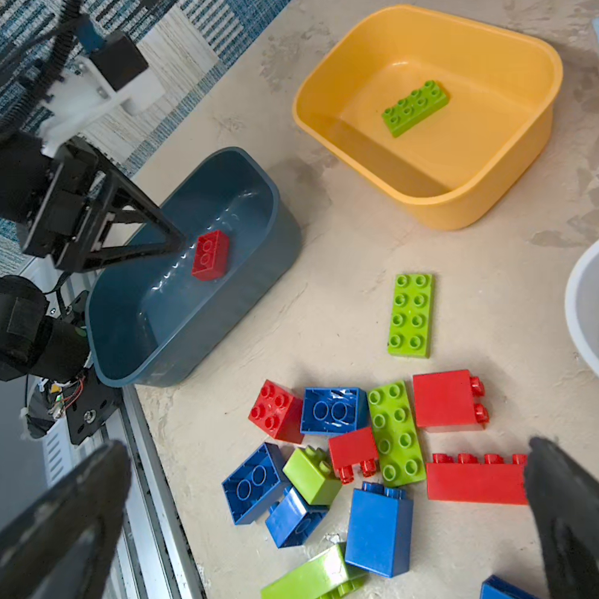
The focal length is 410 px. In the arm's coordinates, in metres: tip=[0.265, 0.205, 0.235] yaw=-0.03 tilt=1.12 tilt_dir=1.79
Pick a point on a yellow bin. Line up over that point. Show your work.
Yellow bin: pixel (453, 163)
Where the gripper would land: (488, 515)
Error right in the image ≈ 0.024 m (measured parallel to the ground, though from here the point appears left of the landing spot)
Error up in the image ≈ 0.270 m
Image right, in the arm's axes = (cos(yaw), sin(yaw)) = (cos(-0.03), sin(-0.03)) = (1.000, -0.030)
Image up, in the arm's axes = (-sin(yaw), cos(yaw)) = (0.030, 1.000)
Move = error right * image right + error up * image up = 0.024 * (1.000, -0.030) + 0.270 * (0.030, 1.000) = (0.032, 0.269) m
New position = tip + move = (0.265, 0.205) + (0.032, 0.269) = (0.297, 0.474) m
Distance to move = sqrt(0.032^2 + 0.269^2) = 0.271 m
Lined up already (within 0.02 m)? 0.271 >= 0.02, so no
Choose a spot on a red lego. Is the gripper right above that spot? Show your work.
Red lego: pixel (445, 394)
Where the gripper would land: (488, 515)
Error right in the image ≈ -0.011 m
Error up in the image ≈ 0.065 m
Image right, in the arm's axes = (cos(yaw), sin(yaw)) = (cos(-0.03), sin(-0.03)) = (1.000, -0.030)
Image up, in the arm's axes = (-sin(yaw), cos(yaw)) = (0.030, 1.000)
Move = error right * image right + error up * image up = -0.011 * (1.000, -0.030) + 0.065 * (0.030, 1.000) = (-0.009, 0.065) m
New position = tip + move = (0.265, 0.205) + (-0.009, 0.065) = (0.256, 0.270) m
Distance to move = sqrt((-0.009)^2 + 0.065^2) = 0.066 m
Lined up (within 0.02 m)? 0.066 >= 0.02, so no
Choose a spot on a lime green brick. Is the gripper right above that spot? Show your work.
Lime green brick: pixel (392, 421)
Where the gripper would land: (488, 515)
Error right in the image ≈ -0.053 m
Error up in the image ≈ 0.054 m
Image right, in the arm's axes = (cos(yaw), sin(yaw)) = (cos(-0.03), sin(-0.03)) = (1.000, -0.030)
Image up, in the arm's axes = (-sin(yaw), cos(yaw)) = (0.030, 1.000)
Move = error right * image right + error up * image up = -0.053 * (1.000, -0.030) + 0.054 * (0.030, 1.000) = (-0.051, 0.056) m
New position = tip + move = (0.265, 0.205) + (-0.051, 0.056) = (0.214, 0.261) m
Distance to move = sqrt((-0.051)^2 + 0.056^2) = 0.076 m
Lined up (within 0.02 m)? 0.076 >= 0.02, so no
